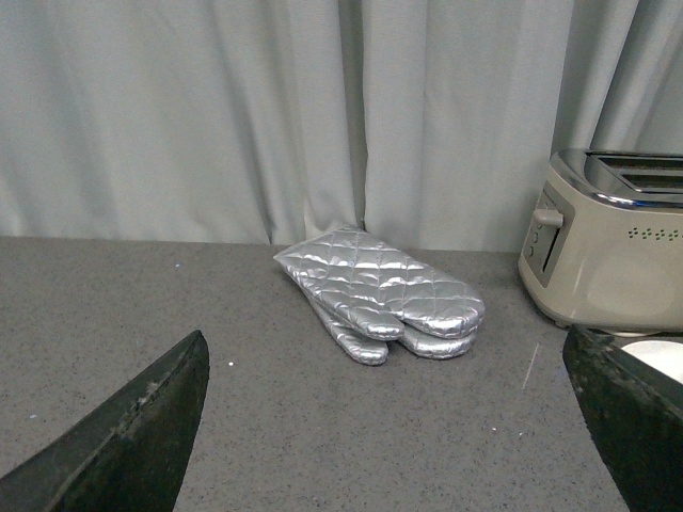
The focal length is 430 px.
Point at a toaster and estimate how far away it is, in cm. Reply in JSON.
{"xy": [601, 261], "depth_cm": 47.0}
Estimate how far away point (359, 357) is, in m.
0.473
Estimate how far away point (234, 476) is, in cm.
36.3
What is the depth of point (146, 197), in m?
0.660
